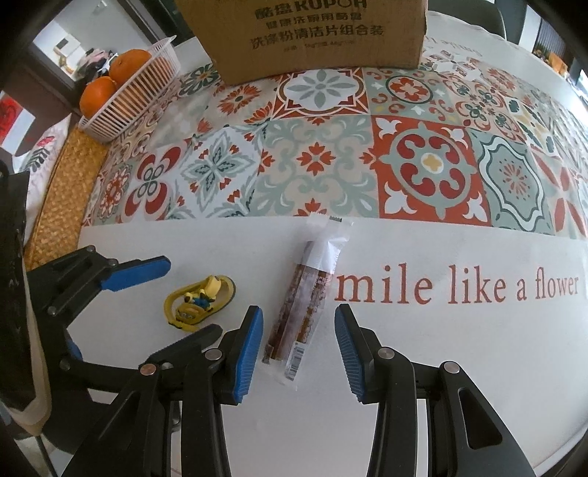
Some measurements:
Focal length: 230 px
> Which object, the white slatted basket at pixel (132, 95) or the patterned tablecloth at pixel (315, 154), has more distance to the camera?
I'd go with the white slatted basket.
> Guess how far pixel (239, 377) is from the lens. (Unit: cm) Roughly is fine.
7 centimeters.
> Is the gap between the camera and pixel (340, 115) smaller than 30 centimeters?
yes
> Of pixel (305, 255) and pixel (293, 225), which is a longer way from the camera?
Pixel (293, 225) is more distant.
